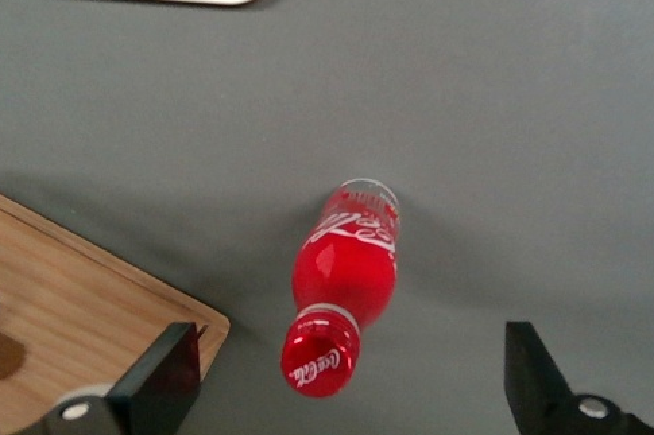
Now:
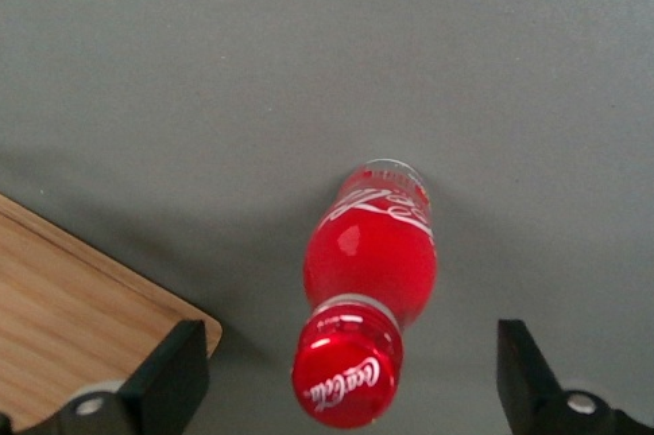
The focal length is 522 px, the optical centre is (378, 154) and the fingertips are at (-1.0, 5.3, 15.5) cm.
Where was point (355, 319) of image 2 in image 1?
[324, 322]
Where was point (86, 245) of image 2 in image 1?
[113, 256]
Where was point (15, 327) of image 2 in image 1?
[65, 328]
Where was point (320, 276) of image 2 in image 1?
[303, 287]
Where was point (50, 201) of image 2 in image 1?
[81, 219]
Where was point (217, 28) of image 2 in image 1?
[217, 72]
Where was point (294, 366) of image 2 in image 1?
[282, 355]
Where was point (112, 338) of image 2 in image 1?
[139, 334]
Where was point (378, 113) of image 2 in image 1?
[355, 141]
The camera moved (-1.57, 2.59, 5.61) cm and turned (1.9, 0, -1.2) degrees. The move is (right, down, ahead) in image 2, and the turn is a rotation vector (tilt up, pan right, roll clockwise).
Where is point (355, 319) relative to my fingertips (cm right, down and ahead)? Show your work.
Match in image 1: (324, 322)
Lens distortion: small
Without the rotation = (324, 322) rotated by (-1.9, 0, 1.2) degrees = (320, 340)
Shift in x = 320 - 355 = -35 px
Pixels from centre = 320 - 378 = -58 px
Depth = (focal length * move right - pixels from centre * move ahead) / shift = (522 * (-1.57) - (-58) * 5.61) / (-35) = (-819.54 - (-325.38)) / (-35) = -494.16 / (-35) = 14.1 cm
Right of the camera = (x - centre x) * depth / focal length = (355 - 378) * 14.1 / 522 = -0.6 cm
Down from the camera = (y - centre y) * depth / focal length = (319 - 154) * 14.1 / 522 = 4.5 cm
Offset = (right, down, depth) - fingertips = (-0.6, 4.5, 14.1) - (-1.0, 5.3, 15.5) = (0.4, -0.8, -1.4) cm
Between the fingers? yes
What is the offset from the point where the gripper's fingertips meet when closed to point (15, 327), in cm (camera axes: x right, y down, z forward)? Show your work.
Match in image 1: (65, 328)
Lens distortion: small
Without the rotation = (65, 328) rotated by (-1.9, 0, 1.2) degrees = (58, 341)
Shift in x = 58 - 15 = 43 px
Pixels from centre = 58 - 378 = -320 px
Depth = (focal length * move right - pixels from centre * move ahead) / shift = (522 * (-1.57) - (-320) * 5.61) / 43 = (-819.54 - (-1795.2)) / 43 = 975.66 / 43 = 22.7 cm
Right of the camera: about -16.0 cm
Down from the camera: about 7.7 cm
Offset = (right, down, depth) - fingertips = (-16.0, 7.7, 22.7) - (-1.0, 5.3, 15.5) = (-15.0, 2.4, 7.2) cm
Between the fingers? no
